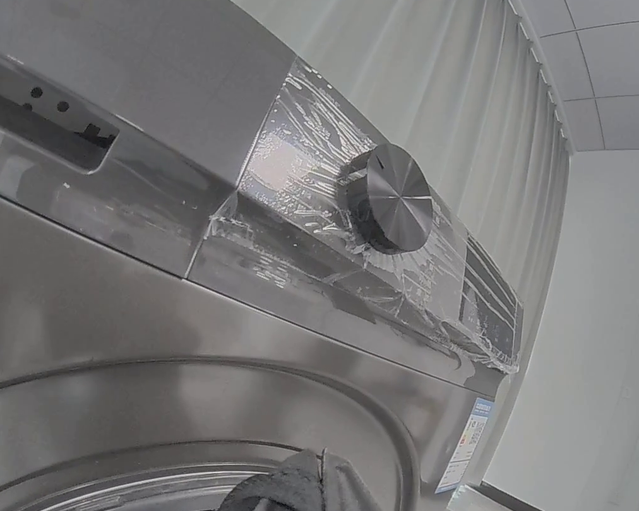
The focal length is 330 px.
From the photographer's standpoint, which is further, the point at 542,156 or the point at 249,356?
the point at 542,156

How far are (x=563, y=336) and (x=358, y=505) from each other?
2507 mm

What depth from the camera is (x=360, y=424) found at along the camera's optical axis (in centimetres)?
20.3

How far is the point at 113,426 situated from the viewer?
11.5cm

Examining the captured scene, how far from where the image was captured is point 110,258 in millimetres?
105

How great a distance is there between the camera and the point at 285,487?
0.207ft

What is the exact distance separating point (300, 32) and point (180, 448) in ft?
2.882

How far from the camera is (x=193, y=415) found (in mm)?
137

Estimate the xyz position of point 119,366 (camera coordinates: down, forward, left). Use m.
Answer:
(0.044, 0.114, 0.081)

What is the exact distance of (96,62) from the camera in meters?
0.090

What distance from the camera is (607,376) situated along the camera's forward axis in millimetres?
1575

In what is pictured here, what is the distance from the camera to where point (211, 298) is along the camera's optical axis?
12.9 cm

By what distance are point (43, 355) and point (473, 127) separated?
4.718 ft

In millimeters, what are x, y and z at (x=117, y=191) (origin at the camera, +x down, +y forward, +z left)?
(-24, 104, 71)

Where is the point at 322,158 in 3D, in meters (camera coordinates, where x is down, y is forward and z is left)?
(-0.047, 0.155, -0.001)

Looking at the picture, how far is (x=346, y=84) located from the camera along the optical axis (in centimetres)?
82.7

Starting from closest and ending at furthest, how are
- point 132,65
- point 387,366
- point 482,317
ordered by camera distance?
point 132,65 → point 387,366 → point 482,317

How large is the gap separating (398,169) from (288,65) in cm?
7.7

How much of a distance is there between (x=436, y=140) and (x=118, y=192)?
1.139 m

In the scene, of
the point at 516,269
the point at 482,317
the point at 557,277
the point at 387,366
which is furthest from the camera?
the point at 557,277

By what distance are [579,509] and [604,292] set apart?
56.09 inches

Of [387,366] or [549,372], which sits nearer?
[387,366]
